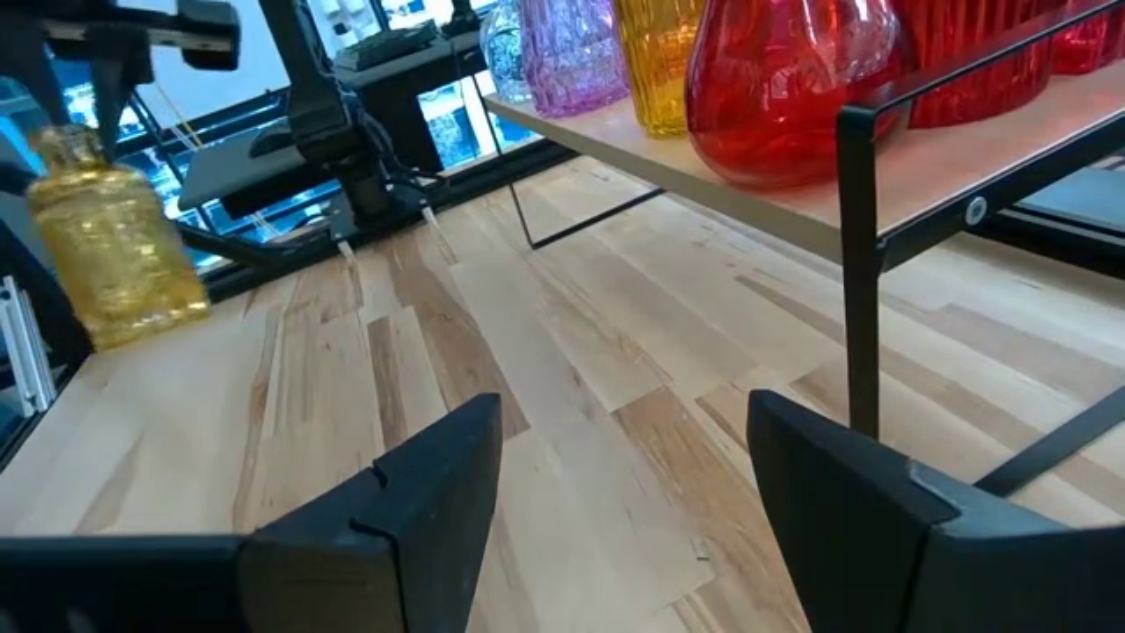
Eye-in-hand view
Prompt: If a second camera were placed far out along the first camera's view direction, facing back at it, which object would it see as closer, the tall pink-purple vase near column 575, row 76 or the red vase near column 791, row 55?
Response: the tall pink-purple vase

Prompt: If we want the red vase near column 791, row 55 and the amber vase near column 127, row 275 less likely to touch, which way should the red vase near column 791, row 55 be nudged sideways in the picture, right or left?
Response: right

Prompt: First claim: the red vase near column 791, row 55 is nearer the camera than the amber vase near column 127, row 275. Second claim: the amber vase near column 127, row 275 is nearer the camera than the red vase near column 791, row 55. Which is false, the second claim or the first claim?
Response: the second claim

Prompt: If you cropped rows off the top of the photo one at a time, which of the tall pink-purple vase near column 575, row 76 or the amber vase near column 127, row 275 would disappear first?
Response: the tall pink-purple vase

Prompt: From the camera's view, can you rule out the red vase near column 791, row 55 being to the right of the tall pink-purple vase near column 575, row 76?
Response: no

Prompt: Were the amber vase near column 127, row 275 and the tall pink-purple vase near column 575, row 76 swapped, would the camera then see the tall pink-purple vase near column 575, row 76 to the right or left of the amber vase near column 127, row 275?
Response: left

